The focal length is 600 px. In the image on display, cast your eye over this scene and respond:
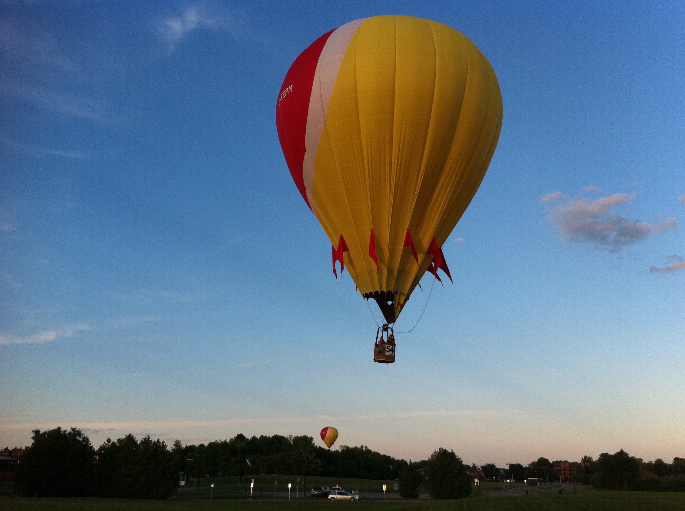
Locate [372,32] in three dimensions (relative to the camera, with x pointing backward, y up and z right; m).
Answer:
(-26.79, 9.99, 1.36)

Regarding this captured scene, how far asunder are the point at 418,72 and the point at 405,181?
463 centimetres

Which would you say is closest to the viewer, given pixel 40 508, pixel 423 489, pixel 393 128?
pixel 393 128

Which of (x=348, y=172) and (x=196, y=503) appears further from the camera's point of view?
(x=196, y=503)

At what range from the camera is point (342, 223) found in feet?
89.7

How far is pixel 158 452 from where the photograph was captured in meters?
53.0

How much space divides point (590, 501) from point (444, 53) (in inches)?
1009

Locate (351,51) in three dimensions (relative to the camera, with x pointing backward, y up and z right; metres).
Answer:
(-26.50, 9.06, 0.42)

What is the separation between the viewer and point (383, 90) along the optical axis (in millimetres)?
25489

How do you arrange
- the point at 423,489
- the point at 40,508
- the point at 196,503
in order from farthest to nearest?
1. the point at 423,489
2. the point at 196,503
3. the point at 40,508

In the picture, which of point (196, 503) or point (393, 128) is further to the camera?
point (196, 503)

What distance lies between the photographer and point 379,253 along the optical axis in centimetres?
2636

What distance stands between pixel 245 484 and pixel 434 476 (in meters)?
31.8

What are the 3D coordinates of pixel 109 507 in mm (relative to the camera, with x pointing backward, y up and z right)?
(-37391, -15623, -14460)

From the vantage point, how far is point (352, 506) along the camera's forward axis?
41072mm

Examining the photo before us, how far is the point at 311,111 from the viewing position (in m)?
26.9

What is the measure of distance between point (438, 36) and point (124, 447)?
45.5 m

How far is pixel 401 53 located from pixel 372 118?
10.3 feet

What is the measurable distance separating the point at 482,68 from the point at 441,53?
2376mm

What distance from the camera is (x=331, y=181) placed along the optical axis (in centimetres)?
2708

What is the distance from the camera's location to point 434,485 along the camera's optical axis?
52793 millimetres

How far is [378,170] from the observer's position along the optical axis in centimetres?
2596
